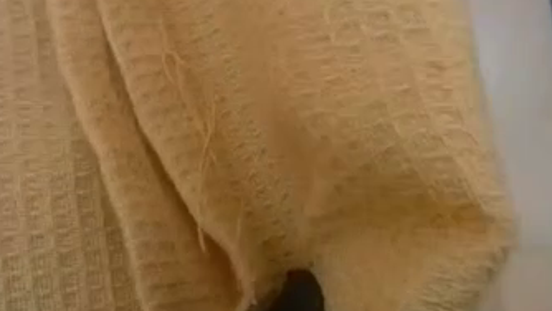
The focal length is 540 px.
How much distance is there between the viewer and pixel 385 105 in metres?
0.087

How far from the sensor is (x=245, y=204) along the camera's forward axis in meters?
0.107

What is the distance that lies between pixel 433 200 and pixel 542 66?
0.410 ft

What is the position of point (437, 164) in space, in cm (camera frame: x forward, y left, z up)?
(8.3, -2.5, -0.2)

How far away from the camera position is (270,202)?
10.5cm

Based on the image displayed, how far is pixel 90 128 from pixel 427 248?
0.064 meters

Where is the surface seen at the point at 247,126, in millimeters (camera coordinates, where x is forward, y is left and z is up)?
(106, 6, 5)

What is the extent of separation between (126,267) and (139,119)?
0.092 ft

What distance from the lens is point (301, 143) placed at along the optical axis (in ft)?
0.317

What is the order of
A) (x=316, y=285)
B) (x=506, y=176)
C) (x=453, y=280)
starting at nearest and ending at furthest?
1. (x=453, y=280)
2. (x=316, y=285)
3. (x=506, y=176)

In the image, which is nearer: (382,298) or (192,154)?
(382,298)

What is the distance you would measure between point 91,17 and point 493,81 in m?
0.119

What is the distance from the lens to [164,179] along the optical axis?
0.342 feet

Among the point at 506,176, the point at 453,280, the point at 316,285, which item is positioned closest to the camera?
the point at 453,280

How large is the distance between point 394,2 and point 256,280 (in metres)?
0.056

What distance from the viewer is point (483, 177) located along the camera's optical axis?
0.268ft

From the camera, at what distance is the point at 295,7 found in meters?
0.097

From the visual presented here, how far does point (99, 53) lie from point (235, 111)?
2.8 cm

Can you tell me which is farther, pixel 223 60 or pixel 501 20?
pixel 501 20

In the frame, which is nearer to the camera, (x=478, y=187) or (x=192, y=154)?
(x=478, y=187)

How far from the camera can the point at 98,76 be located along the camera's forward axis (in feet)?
0.340

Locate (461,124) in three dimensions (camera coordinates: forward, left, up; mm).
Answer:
(84, -29, 5)

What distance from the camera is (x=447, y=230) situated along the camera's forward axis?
3.26 inches
